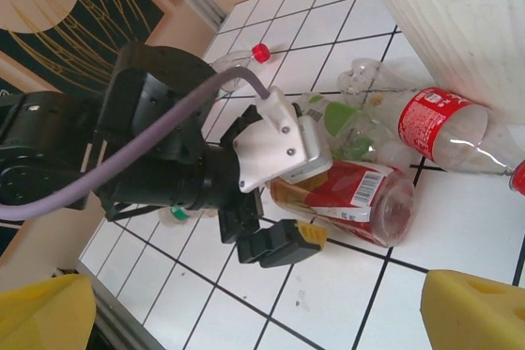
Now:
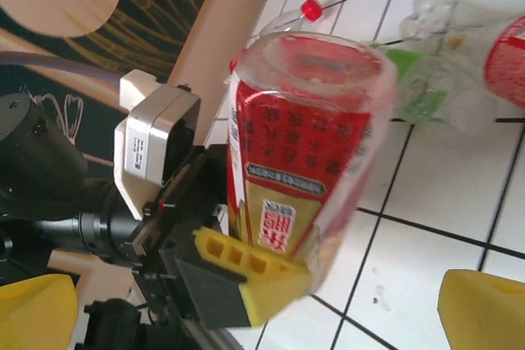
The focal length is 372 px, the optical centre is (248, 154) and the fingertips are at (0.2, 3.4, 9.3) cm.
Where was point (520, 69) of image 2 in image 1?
[425, 120]
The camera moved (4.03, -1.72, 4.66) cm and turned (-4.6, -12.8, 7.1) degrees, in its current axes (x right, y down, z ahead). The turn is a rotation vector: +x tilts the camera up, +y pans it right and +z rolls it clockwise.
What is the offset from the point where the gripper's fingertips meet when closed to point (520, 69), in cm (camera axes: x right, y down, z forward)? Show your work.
In image 1: (425, 120)
Lens distortion: too large to triangulate
Estimated depth ≈ 23.7 cm
Right of the camera ≈ 17.6 cm
Down from the camera ≈ -5.5 cm
Offset = (right, down, depth) - fingertips = (17.6, -5.5, 23.7) - (0.2, 3.4, 9.3) = (17.4, -8.9, 14.4) cm
Between the fingers? no
